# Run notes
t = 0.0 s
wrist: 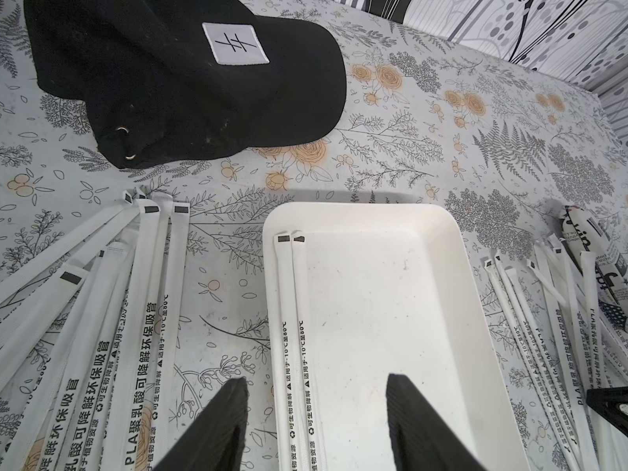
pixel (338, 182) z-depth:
27 cm
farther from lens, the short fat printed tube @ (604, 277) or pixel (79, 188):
the short fat printed tube @ (604, 277)
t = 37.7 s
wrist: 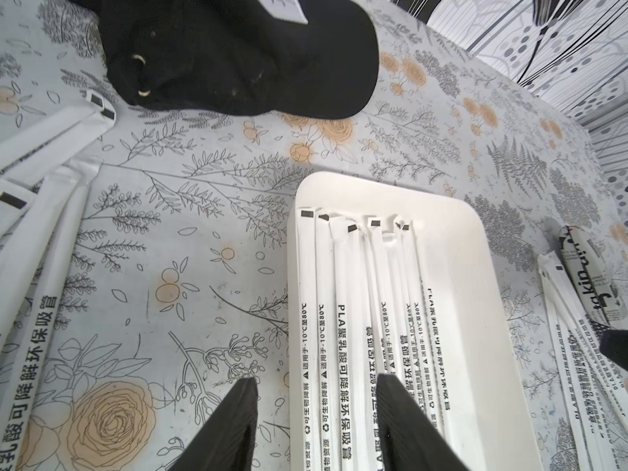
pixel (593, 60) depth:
49 cm
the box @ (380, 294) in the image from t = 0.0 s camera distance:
24 cm
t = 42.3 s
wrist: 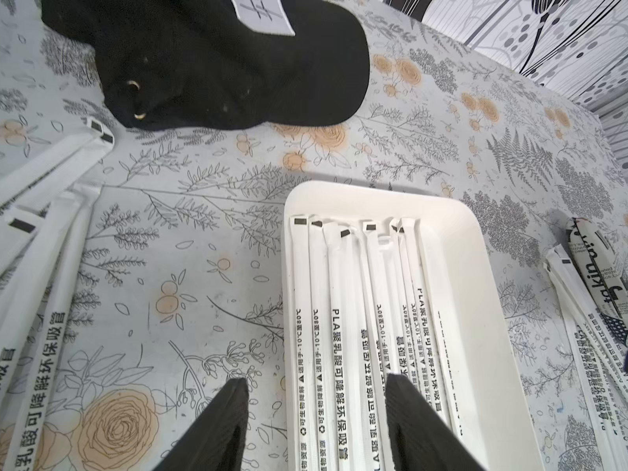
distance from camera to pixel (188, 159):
20 cm
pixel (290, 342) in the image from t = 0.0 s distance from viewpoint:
20 cm
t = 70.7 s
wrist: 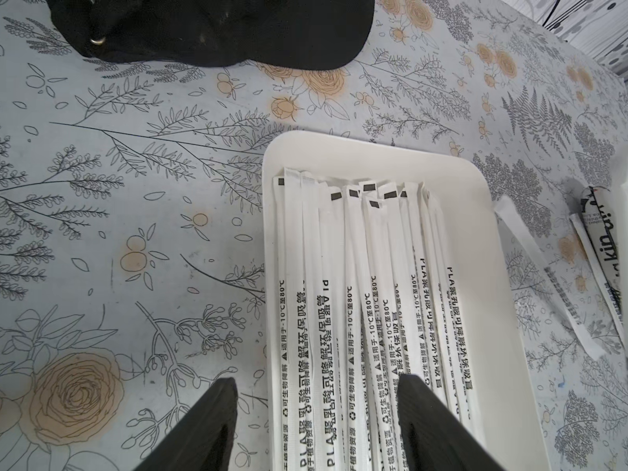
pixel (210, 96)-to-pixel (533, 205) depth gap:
12 cm
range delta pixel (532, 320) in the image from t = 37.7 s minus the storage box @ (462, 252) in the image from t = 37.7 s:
5 cm
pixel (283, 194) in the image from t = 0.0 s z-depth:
25 cm
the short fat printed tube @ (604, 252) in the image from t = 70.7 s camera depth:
31 cm
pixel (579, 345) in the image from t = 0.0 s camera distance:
30 cm
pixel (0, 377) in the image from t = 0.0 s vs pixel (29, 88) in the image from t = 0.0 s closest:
pixel (0, 377) in the image from t = 0.0 s
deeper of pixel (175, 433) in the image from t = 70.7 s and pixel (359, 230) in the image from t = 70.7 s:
pixel (359, 230) in the image from t = 70.7 s
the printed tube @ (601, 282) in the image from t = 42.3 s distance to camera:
33 cm
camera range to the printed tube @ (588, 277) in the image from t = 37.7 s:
34 cm
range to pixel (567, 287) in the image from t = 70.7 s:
29 cm
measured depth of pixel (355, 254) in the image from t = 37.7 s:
21 cm
